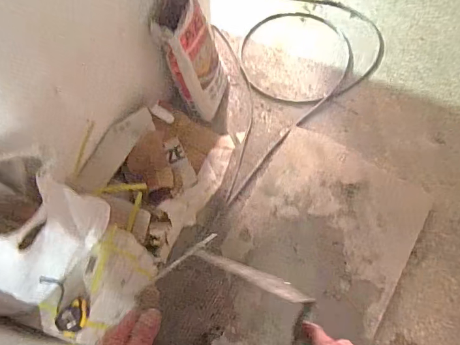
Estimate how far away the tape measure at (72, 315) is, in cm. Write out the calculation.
Edges: (75, 298), (75, 333)
Real size: about 8.5 cm
Size in pixels = 333 - 298 = 35 px
Focal length: about 370 px
Depth = focal length * real size / size in pixels = 370 * 8.5 / 35 = 89.9 cm
